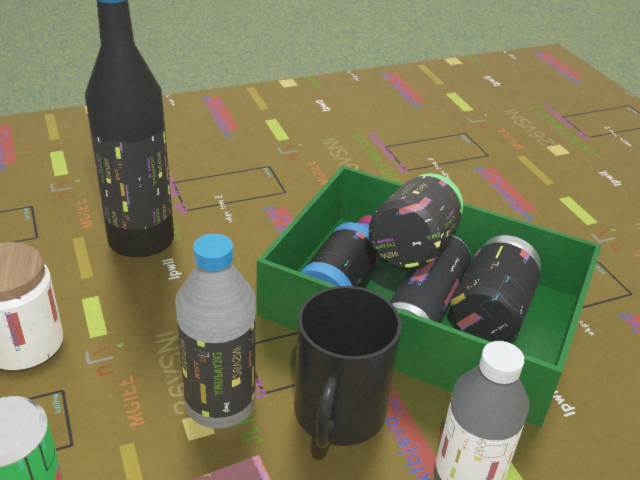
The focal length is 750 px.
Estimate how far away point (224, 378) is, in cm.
62.9
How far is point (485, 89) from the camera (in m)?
1.219
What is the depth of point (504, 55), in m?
1.327
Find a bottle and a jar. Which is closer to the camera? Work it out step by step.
Bottle: pixel (217, 337), depth ≈ 59.7 cm
Jar: pixel (497, 289), depth ≈ 72.2 cm
Comparison: 59.7 < 72.2
Closer to the camera: bottle
